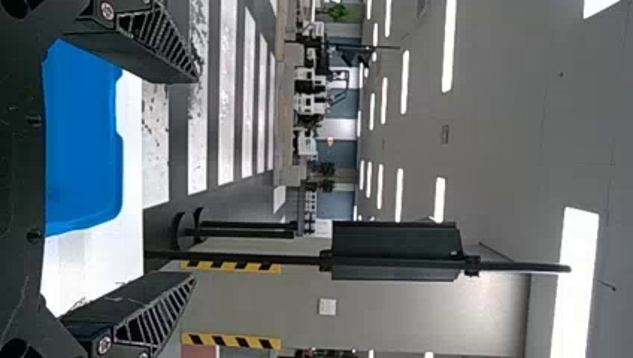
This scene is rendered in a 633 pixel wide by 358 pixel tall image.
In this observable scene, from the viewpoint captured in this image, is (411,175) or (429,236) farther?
(411,175)

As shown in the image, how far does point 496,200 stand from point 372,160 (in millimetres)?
6835

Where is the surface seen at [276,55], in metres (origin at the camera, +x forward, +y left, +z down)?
(6.322, 0.784, -2.394)

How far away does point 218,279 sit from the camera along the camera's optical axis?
2464 millimetres

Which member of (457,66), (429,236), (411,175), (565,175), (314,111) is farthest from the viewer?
(314,111)

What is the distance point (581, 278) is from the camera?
191.6 centimetres

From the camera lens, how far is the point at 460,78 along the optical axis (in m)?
3.911

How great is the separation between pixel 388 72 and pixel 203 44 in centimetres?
609.8

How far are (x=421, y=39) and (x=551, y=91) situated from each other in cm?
382.1

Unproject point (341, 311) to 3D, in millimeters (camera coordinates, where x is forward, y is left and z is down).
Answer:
(2460, -184, 1021)

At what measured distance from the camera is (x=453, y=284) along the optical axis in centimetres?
242.6

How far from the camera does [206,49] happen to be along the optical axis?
285.2 cm

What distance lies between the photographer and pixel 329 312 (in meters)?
2.460

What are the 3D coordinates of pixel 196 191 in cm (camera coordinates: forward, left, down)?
(275.8, 103.1, 12.0)

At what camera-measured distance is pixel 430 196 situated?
4.757 meters

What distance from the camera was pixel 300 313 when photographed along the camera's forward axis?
2.468 metres

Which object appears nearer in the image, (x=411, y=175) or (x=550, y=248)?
(x=550, y=248)

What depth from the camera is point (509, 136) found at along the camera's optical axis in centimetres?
278.0

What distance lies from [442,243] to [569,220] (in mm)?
968

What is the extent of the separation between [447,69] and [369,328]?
3454 mm

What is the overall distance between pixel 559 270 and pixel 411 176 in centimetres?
429.6

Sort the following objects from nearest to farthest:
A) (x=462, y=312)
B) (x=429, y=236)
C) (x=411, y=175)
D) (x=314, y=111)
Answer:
(x=429, y=236) < (x=462, y=312) < (x=411, y=175) < (x=314, y=111)

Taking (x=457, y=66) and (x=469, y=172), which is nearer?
(x=469, y=172)
